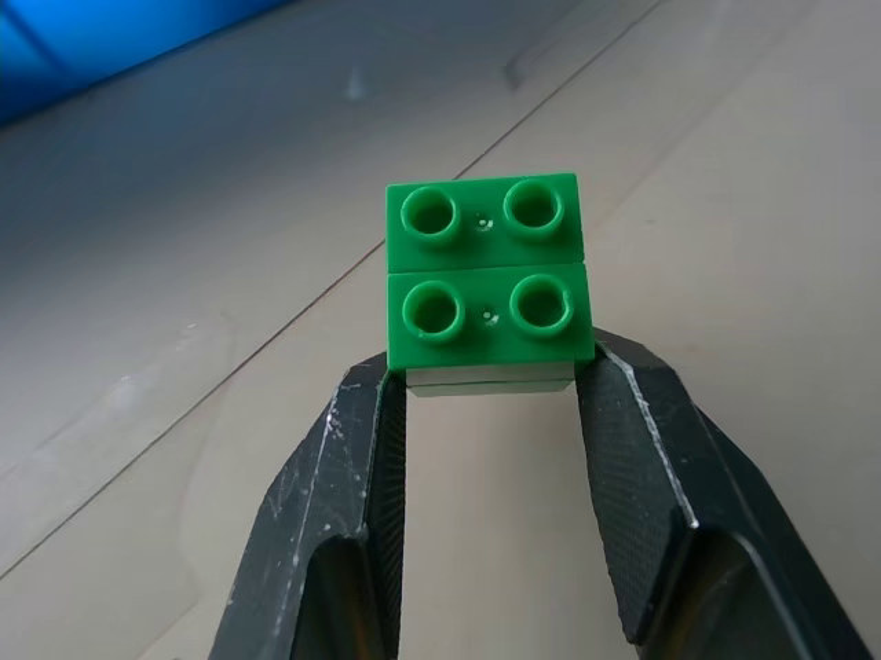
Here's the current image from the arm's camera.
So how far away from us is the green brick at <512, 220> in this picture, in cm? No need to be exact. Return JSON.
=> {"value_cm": 9}
